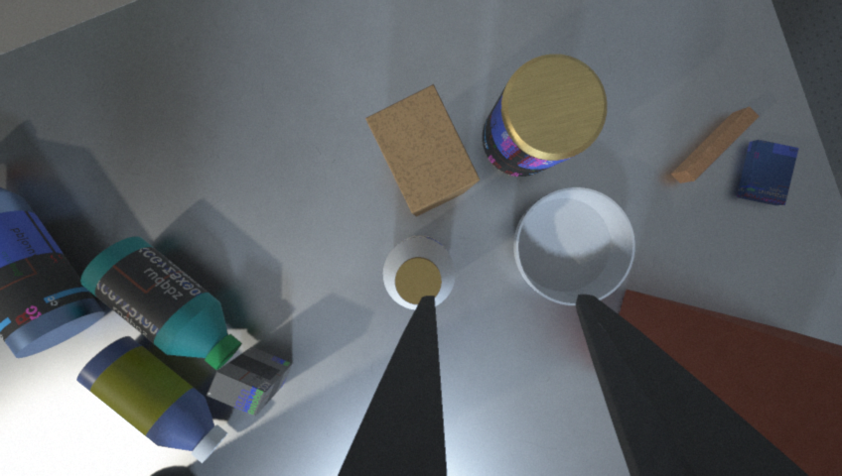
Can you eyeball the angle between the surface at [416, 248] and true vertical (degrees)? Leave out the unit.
27
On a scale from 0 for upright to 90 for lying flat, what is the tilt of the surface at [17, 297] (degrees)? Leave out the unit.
67
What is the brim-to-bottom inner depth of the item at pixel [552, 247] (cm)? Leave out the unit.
3.1
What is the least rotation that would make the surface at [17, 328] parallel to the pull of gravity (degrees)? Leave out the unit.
89
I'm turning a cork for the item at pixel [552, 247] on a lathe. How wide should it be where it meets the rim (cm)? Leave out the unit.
9.9
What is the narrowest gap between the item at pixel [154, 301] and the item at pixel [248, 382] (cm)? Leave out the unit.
0.6
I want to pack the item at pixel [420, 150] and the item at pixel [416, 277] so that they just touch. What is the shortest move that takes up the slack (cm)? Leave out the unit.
1.7
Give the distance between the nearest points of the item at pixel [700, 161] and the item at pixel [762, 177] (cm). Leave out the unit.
1.8
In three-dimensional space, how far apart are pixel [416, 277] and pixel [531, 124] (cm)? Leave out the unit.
13.3
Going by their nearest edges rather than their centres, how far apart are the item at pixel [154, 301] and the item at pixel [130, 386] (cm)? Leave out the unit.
2.1
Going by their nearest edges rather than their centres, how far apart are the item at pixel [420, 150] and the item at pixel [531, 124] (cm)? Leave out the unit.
3.5
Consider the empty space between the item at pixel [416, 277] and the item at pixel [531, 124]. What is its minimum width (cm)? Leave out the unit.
8.8
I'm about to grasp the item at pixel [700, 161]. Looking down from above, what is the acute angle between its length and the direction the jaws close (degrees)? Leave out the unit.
45
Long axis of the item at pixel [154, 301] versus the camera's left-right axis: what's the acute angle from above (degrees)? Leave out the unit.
40
